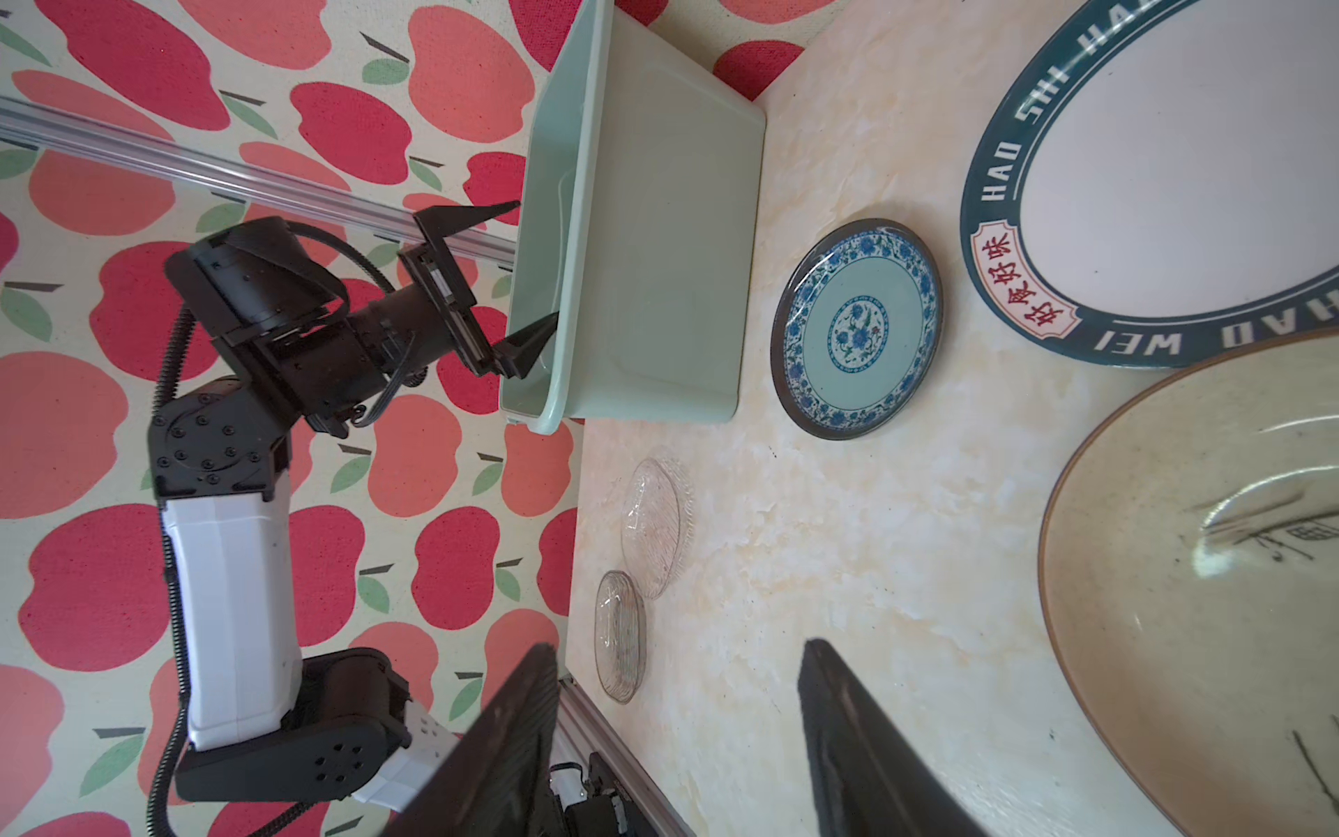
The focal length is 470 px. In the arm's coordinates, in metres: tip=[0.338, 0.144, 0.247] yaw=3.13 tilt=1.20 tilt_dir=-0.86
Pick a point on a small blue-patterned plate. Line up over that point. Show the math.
Small blue-patterned plate: at (858, 323)
Going straight down, the gripper lands at: (1112, 605)
Gap right in the image ≈ -0.111 m
Gap up in the image ≈ 0.175 m
Image right, in the arm's axes = (cos(yaw), sin(yaw)) = (cos(3.13), sin(3.13)) = (-1.000, 0.012)
Image up, in the arm's axes = (-sin(yaw), cos(yaw)) = (-0.012, -1.000)
Move = gap right × image right + gap up × image up = -0.111 × (-1.000, 0.012) + 0.175 × (-0.012, -1.000) = (0.109, -0.176) m
New position = tip + move = (0.338, 0.144) + (0.109, -0.176) = (0.447, -0.032) m
Length of the move = √(0.109² + (-0.176)²) = 0.207 m
Lined up before moving (within 0.02 m)? 0.207 ≥ 0.02, so no
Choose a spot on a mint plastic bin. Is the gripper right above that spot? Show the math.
Mint plastic bin: at (644, 167)
Going straight down, the gripper lands at: (1112, 605)
Gap right in the image ≈ -0.198 m
Gap up in the image ≈ 0.315 m
Image right, in the arm's axes = (cos(yaw), sin(yaw)) = (cos(3.13), sin(3.13)) = (-1.000, 0.012)
Image up, in the arm's axes = (-sin(yaw), cos(yaw)) = (-0.012, -1.000)
Move = gap right × image right + gap up × image up = -0.198 × (-1.000, 0.012) + 0.315 × (-0.012, -1.000) = (0.194, -0.317) m
New position = tip + move = (0.338, 0.144) + (0.194, -0.317) = (0.532, -0.173) m
Length of the move = √(0.194² + (-0.317)²) = 0.372 m
Lined up (within 0.02 m)? 0.372 ≥ 0.02, so no
